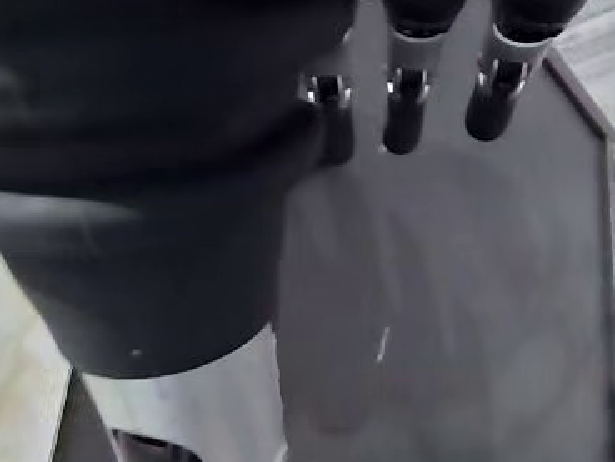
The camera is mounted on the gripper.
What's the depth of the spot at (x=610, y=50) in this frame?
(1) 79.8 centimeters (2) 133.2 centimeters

1

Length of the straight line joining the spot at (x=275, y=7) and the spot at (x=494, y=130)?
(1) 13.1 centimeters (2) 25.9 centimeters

1

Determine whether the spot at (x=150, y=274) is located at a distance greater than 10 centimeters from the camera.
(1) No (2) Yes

1

